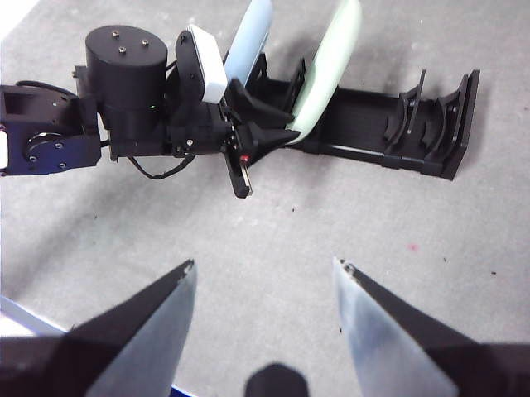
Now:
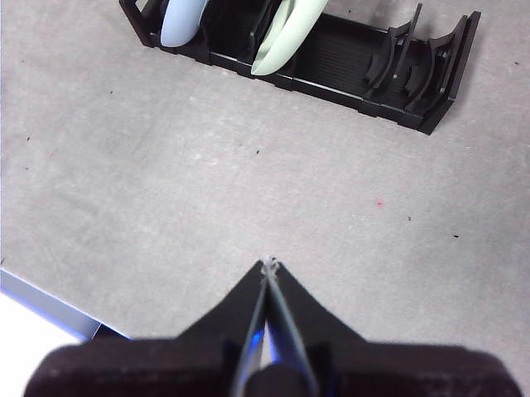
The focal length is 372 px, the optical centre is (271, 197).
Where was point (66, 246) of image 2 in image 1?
hidden
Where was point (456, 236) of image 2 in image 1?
[494, 273]
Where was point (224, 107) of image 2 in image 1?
[260, 174]
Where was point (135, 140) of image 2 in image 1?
[185, 209]
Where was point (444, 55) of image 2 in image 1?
[454, 109]
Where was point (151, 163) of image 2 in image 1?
[200, 228]
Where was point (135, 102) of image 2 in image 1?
[184, 178]
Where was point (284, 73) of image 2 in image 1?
[310, 140]
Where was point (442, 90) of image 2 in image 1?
[454, 139]
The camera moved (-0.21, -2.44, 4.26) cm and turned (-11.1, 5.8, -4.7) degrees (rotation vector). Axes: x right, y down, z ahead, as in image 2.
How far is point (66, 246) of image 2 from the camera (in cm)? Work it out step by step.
In image 1: hidden, so can't triangulate
Depth ≈ 44.4 cm
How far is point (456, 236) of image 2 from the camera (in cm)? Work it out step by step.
In image 1: (494, 273)
Lens distortion: small
Without the rotation = (494, 273) rotated by (11.1, -5.8, 4.7) degrees = (438, 213)
Shift in y = 213 - 236 = -23 px
Pixels from centre = 213 - 197 = 16 px
Depth = (focal length · move down - pixels from centre · move ahead) / shift = (372 · (-2.44) - 16 · 4.26) / (-23) = (-907.68 - 68.16) / (-23) = -975.84 / (-23) = 42.4 cm
